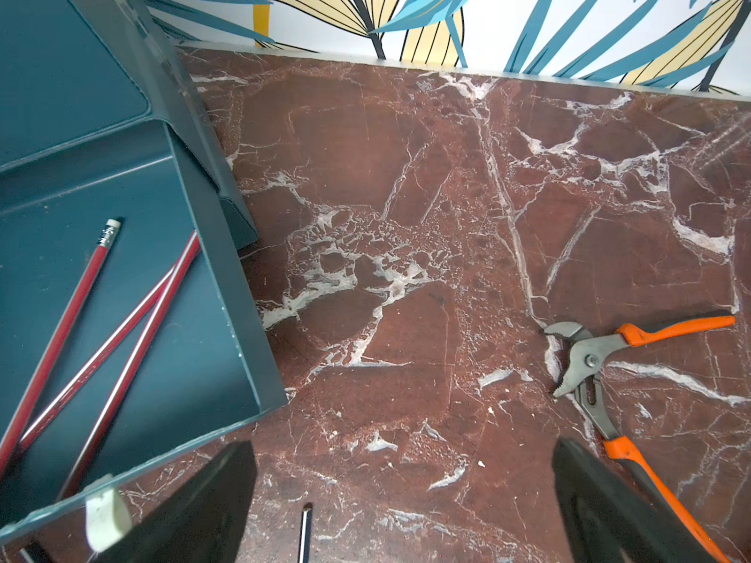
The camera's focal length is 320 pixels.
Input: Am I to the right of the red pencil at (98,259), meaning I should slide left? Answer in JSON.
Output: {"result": true}
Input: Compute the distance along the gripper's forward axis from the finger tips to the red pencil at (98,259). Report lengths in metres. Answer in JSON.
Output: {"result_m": 0.132}
